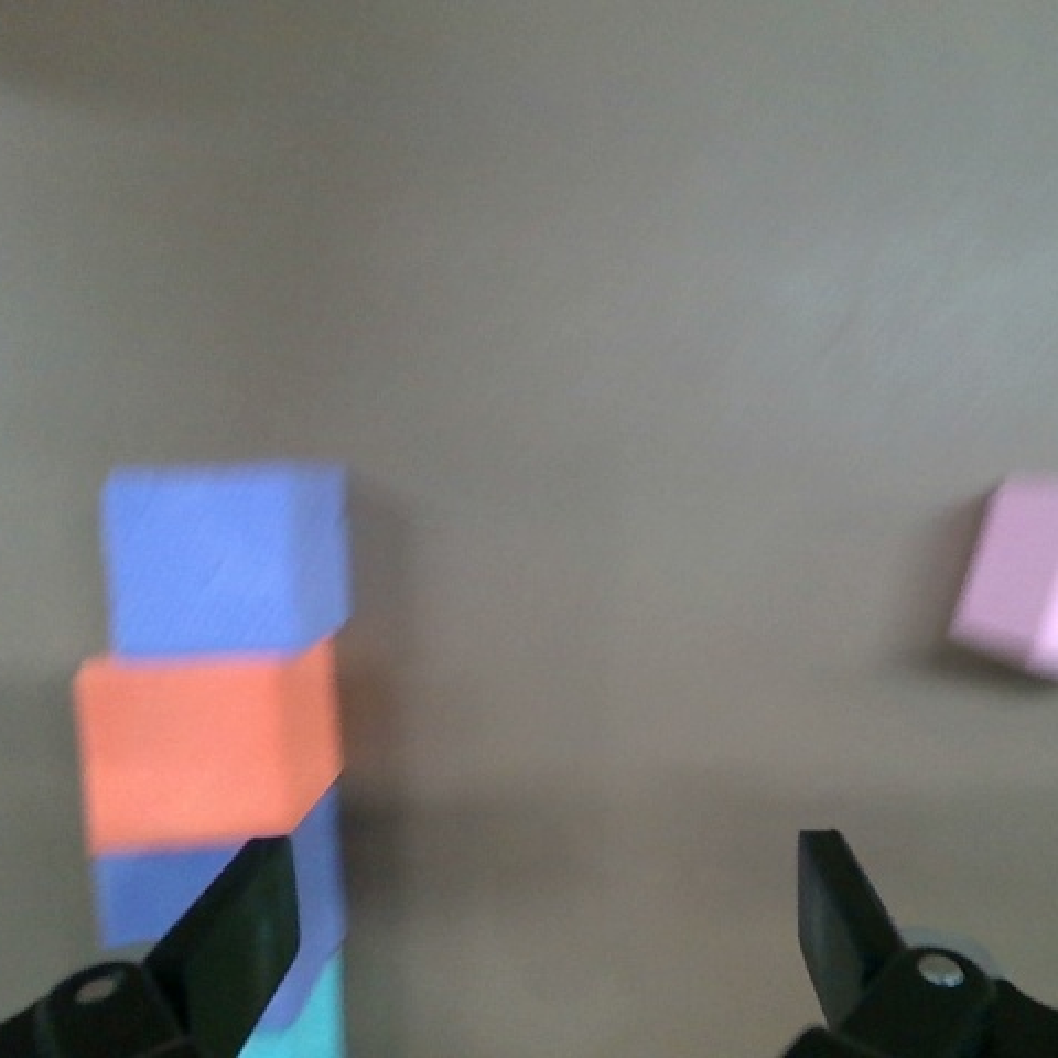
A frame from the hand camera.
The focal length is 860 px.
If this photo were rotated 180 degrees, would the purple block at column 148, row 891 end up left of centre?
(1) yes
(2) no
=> 2
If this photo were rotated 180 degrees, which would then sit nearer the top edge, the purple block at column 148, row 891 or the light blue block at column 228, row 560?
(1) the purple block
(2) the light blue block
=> 1
